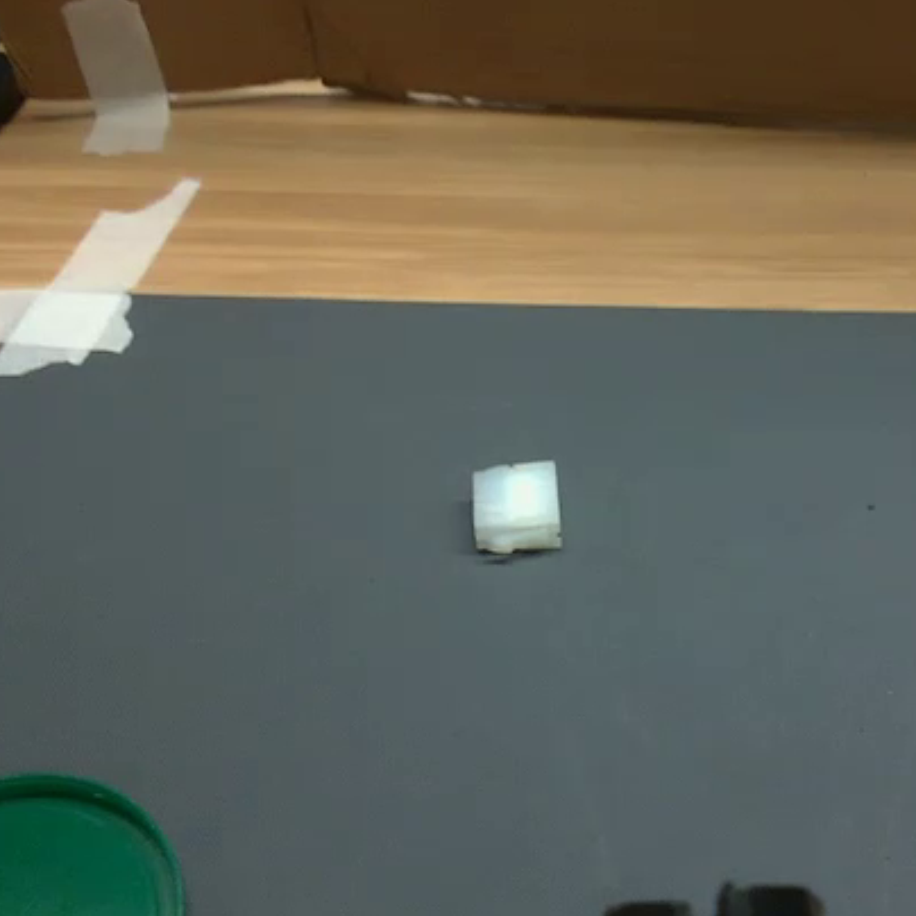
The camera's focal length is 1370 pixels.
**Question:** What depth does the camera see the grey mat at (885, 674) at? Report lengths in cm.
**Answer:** The distance between the lens and the grey mat at (885, 674) is 36.1 centimetres.

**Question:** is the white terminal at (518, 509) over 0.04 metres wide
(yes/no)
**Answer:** no

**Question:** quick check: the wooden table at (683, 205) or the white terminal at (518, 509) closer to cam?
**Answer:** Of the wooden table at (683, 205) and the white terminal at (518, 509), nearest the camera position is the white terminal.

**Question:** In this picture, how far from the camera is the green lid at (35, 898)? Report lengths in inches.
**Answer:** The distance between the lens and the green lid at (35, 898) is 12.3 inches.

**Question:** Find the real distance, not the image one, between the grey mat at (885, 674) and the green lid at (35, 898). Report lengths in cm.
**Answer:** The direct distance between the grey mat at (885, 674) and the green lid at (35, 898) works out to 20.9 centimetres.

